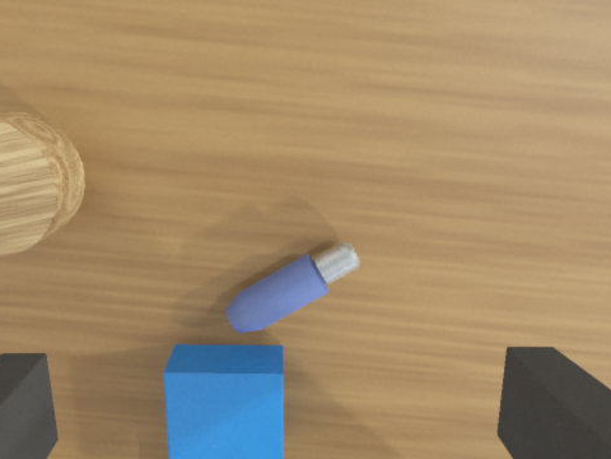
Prompt: I need to know if the surface at (209, 45) is closer than 100 millimeters to the camera. (yes/no)
Response: no

Prompt: Camera-to-block located at (224, 402) range?
Response: about 168 millimeters

Prompt: Are the camera and the surface at (136, 360) less than 77 millimeters apart? (yes/no)
Response: no

Prompt: How far are the block located at (224, 402) and the plug located at (290, 288) from each other?
Response: about 43 millimeters

Prompt: depth from camera for the plug located at (290, 288)
Response: about 166 millimeters

